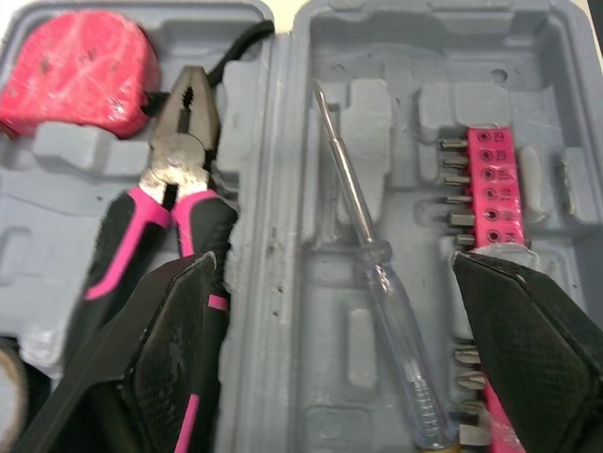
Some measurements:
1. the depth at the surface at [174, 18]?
Approx. 16 centimeters
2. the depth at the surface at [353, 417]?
Approx. 12 centimeters
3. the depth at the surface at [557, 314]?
Approx. 6 centimeters
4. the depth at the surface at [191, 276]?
Approx. 8 centimeters
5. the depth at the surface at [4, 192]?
Approx. 15 centimeters
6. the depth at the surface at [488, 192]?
Approx. 13 centimeters
